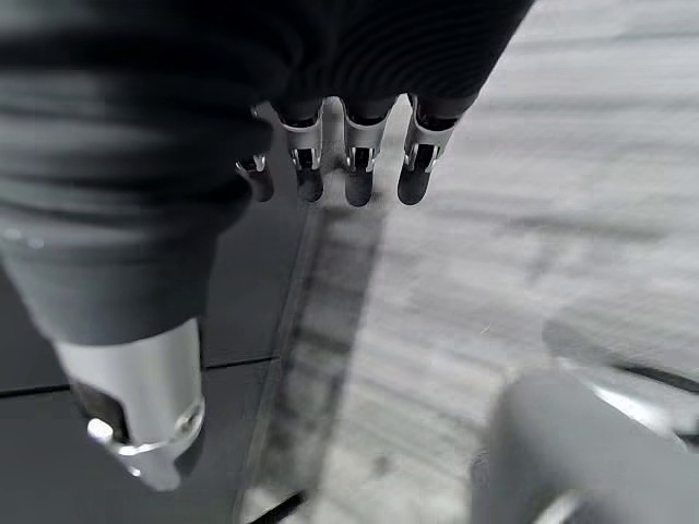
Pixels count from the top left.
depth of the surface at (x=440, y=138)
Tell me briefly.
The camera sees the surface at (x=440, y=138) at a depth of 5.4 inches.

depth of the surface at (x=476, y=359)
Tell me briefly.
The camera sees the surface at (x=476, y=359) at a depth of 22.7 inches.

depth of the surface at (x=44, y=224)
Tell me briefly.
The camera sees the surface at (x=44, y=224) at a depth of 1.9 inches.

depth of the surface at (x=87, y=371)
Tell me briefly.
The camera sees the surface at (x=87, y=371) at a depth of 2.5 inches.

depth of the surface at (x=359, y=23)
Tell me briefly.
The camera sees the surface at (x=359, y=23) at a depth of 2.6 inches.

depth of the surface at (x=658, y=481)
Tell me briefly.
The camera sees the surface at (x=658, y=481) at a depth of 6.6 inches.

